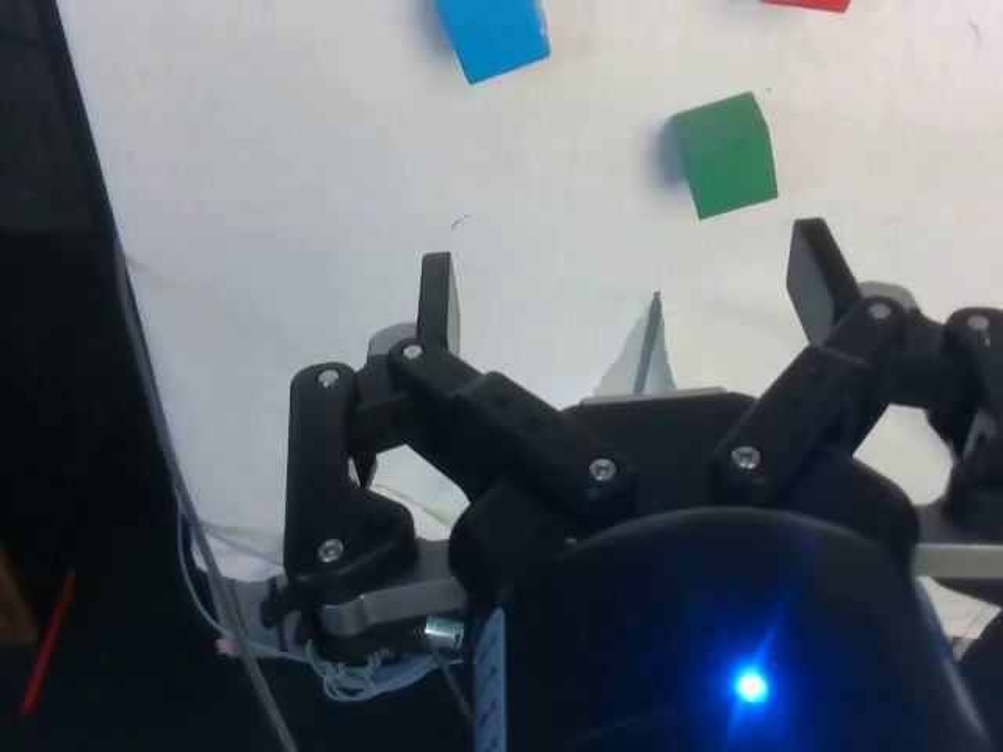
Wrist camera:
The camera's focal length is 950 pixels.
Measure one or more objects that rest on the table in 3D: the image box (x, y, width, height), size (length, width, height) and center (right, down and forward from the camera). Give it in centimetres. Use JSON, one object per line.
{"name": "green cube", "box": [672, 92, 107, 127], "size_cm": [5.1, 5.0, 5.1], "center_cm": [13.8, -14.0, 59.7]}

